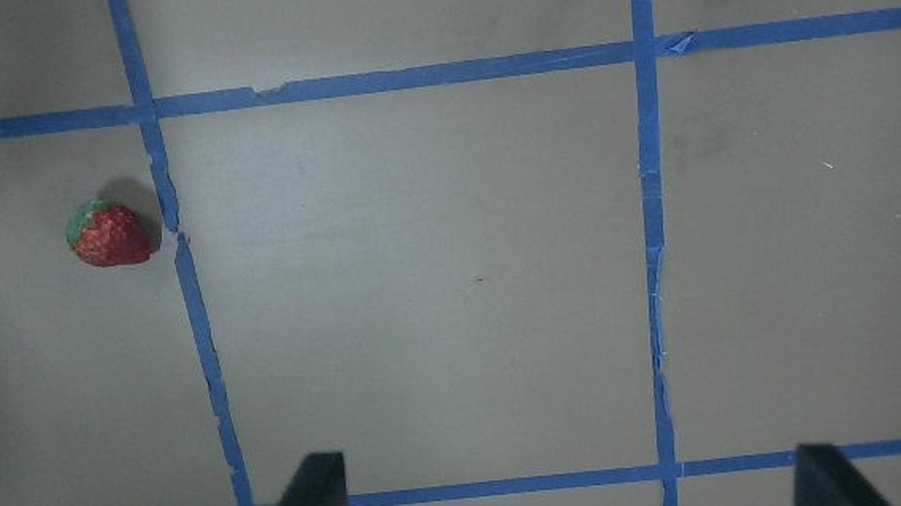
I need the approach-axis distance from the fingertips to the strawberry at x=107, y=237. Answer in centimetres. For the fingertips to be even with the strawberry at x=107, y=237, the arm must advance 18.5 centimetres.
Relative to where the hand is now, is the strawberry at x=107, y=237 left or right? From the hand's current position, the strawberry at x=107, y=237 is to the left.
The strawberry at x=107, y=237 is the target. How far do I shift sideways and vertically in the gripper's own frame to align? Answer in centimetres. To center the strawberry at x=107, y=237 on the tool axis, the gripper moves 20.3 centimetres left and 2.2 centimetres up.
